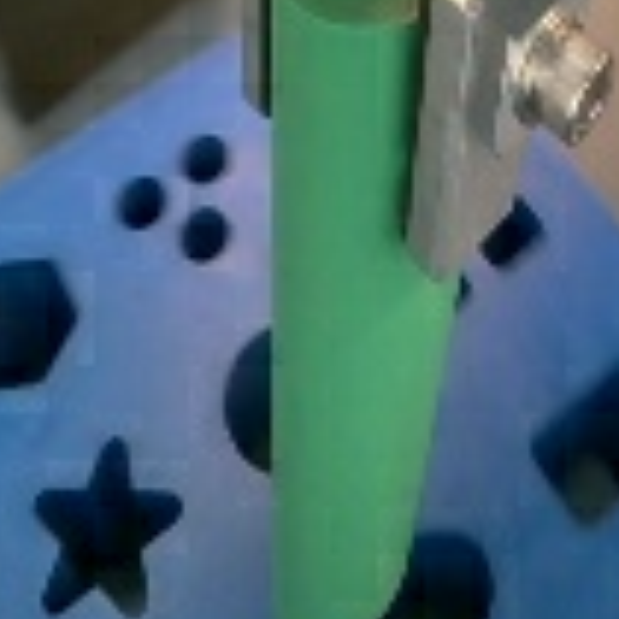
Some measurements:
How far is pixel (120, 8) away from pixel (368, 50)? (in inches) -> ~12.9 inches.
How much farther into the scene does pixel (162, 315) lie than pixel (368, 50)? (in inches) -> ~7.6 inches.
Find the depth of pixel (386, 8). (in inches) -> ~4.8 inches.
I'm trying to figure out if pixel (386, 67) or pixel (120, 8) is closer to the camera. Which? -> Pixel (386, 67).
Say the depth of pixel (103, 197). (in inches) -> ~13.2 inches.
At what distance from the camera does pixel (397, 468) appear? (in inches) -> ~7.4 inches.
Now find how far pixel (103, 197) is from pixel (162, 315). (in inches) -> ~1.8 inches.
